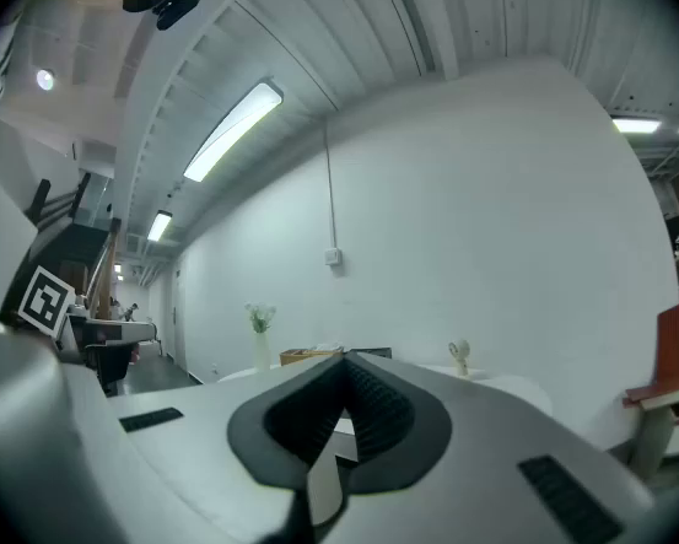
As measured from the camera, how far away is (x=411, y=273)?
2.814 feet

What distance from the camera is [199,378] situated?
2.259m

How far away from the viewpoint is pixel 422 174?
873 mm

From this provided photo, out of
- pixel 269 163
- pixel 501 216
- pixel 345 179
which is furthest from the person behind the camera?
pixel 269 163

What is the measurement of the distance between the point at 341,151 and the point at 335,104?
0.553m

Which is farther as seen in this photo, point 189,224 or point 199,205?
point 189,224

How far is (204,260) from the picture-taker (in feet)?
7.784

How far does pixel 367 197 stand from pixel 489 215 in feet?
2.143

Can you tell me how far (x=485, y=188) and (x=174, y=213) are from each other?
4.294m

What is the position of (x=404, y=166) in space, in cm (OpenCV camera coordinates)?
(36.8, -59.9, 93.3)

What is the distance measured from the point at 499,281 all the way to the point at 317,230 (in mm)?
1055

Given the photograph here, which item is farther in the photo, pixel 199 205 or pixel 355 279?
pixel 199 205

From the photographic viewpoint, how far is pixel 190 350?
8.263ft

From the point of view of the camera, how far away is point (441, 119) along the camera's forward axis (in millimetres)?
828

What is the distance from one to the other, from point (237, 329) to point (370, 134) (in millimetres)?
2013

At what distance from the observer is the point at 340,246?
1.098 m

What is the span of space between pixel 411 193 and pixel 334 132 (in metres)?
0.903

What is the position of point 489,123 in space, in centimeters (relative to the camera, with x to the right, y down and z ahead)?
(82.6, -81.9, 67.7)

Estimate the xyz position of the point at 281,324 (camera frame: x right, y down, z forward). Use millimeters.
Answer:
(-417, 383, 1292)

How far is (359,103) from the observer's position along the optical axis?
1.179 metres

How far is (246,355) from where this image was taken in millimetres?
1537

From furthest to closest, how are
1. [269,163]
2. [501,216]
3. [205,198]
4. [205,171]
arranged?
[205,198] > [269,163] > [205,171] > [501,216]

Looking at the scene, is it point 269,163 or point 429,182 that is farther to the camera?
point 269,163
